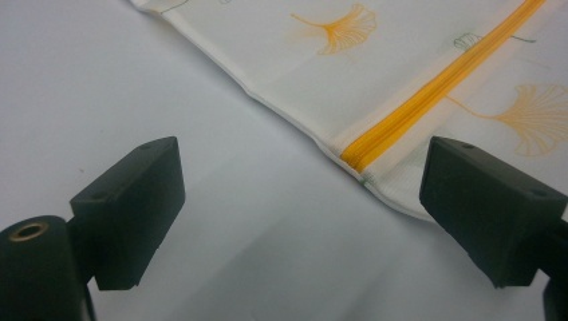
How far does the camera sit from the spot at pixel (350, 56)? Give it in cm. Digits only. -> 19.6
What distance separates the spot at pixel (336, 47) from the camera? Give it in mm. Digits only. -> 203
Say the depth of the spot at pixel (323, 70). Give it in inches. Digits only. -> 7.5
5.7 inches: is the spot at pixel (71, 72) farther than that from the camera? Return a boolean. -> true
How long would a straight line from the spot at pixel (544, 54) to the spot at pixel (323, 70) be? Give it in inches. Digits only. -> 5.6
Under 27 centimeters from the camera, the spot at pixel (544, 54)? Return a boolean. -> true
